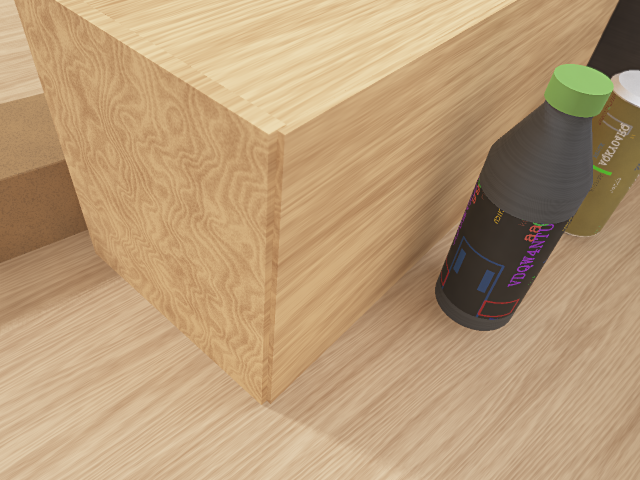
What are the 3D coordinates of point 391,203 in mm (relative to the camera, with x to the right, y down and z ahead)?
(41, -21, 308)

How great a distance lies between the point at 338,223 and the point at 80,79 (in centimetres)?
14.5

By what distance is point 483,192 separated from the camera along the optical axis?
1.058 feet

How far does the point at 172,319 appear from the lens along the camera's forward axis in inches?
14.33

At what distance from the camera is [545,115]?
0.936 ft

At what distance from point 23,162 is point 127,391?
0.17 meters

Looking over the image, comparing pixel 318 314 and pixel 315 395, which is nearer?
pixel 318 314

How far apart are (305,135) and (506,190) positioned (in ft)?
0.51

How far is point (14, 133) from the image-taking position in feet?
1.25

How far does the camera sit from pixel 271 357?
0.971 ft

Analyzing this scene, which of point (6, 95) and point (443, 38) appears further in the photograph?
point (6, 95)

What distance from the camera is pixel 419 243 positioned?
15.89 inches

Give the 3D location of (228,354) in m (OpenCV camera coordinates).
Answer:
(-0.056, 0.070, 0.326)

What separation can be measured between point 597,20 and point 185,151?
404 mm

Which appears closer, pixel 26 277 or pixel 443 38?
pixel 443 38

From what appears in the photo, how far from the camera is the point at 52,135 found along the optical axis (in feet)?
1.26

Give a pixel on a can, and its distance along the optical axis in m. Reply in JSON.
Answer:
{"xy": [612, 155], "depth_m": 0.402}

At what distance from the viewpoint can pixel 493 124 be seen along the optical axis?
38.4cm
